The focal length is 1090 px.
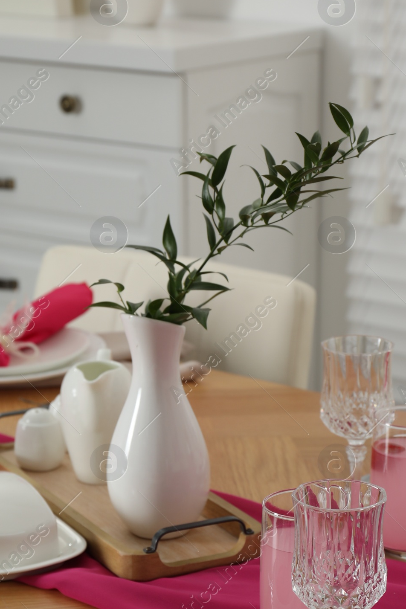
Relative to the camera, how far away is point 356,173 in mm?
2747

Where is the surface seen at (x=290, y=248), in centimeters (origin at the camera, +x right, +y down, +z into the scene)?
(23, -14, 282)

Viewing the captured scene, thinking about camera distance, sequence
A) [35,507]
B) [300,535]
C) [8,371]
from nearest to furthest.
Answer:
[300,535], [35,507], [8,371]

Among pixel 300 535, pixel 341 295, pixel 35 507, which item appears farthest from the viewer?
pixel 341 295

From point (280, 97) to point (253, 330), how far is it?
1.14m

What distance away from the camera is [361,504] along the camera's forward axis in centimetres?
76

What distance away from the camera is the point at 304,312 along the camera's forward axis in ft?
5.59

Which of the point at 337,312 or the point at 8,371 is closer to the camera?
the point at 8,371

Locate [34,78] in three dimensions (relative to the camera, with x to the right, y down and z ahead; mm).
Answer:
(-402, -541, 2640)

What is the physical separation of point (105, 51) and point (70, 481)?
1.52m

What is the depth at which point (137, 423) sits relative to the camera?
1015mm

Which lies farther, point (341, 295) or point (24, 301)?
point (341, 295)

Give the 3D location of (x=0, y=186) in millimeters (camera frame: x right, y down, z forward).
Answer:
(-509, -297, 2768)

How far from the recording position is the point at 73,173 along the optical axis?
264 centimetres

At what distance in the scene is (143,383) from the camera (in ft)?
3.32

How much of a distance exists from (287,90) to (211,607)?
78.4 inches

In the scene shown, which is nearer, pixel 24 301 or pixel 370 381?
pixel 370 381

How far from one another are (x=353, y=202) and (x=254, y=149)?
0.31 metres

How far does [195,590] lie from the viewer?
0.95 m

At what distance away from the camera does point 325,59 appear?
112 inches

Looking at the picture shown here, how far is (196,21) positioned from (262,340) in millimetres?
1474

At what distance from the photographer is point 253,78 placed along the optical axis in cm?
263

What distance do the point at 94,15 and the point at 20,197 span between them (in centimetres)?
58
